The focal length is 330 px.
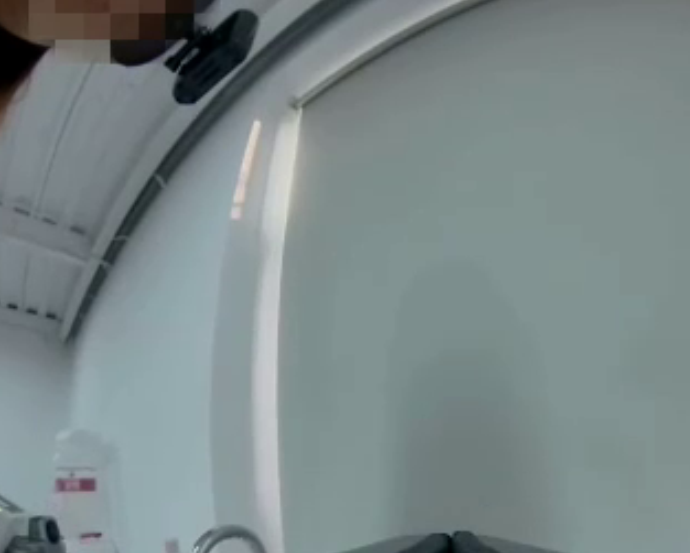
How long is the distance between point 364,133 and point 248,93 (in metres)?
0.86

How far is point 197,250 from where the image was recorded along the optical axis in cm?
118.8

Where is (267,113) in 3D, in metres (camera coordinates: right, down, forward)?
(-0.331, -0.669, 1.413)

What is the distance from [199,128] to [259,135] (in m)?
0.90

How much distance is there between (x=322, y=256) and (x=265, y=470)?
1.950 ft

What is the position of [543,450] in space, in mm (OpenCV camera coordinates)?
(305, 267, 406)

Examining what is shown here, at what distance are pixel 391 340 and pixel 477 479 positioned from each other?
0.34m

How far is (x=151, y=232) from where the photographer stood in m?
1.89

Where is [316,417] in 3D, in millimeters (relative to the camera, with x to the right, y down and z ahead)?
(-80, 329, 760)

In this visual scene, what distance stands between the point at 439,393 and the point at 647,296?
0.41 metres

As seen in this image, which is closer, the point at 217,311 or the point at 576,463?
the point at 576,463

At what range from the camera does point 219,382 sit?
0.82 m

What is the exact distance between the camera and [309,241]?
3.466 ft

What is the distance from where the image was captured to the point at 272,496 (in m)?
0.74

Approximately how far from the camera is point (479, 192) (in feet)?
2.34

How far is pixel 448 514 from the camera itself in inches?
18.09

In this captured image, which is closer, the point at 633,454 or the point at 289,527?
the point at 633,454

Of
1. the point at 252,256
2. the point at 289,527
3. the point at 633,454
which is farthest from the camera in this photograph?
the point at 252,256

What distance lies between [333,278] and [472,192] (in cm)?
41.1

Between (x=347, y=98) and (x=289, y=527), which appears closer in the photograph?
(x=289, y=527)

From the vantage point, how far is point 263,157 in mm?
1290

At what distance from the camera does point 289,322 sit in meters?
0.96

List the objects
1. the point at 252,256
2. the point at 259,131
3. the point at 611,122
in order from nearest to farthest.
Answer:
1. the point at 611,122
2. the point at 252,256
3. the point at 259,131
